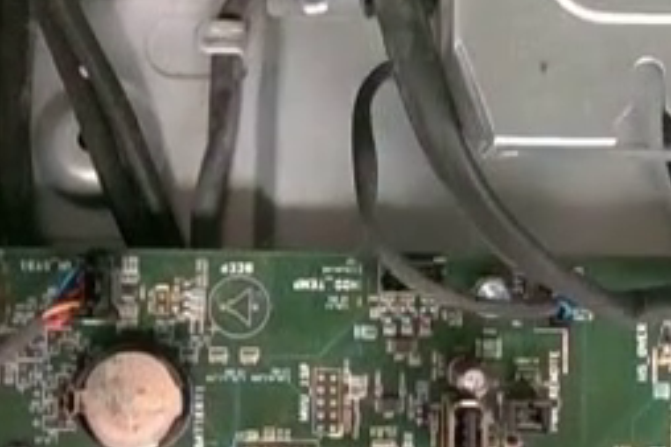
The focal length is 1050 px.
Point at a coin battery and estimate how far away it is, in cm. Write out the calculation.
Location: (133, 395)
Opposite edges: (88, 362), (176, 435)
Span in the image = √((176 - 88)² + (435 - 362)²) = 114 px
Physical span ≈ 2.2 cm
Distance = focal length · physical span / span in the image = 1050 · 2.2 / 114 = 20.3 cm
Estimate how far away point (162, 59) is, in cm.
23.1
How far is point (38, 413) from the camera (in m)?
0.21
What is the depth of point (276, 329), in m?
0.21
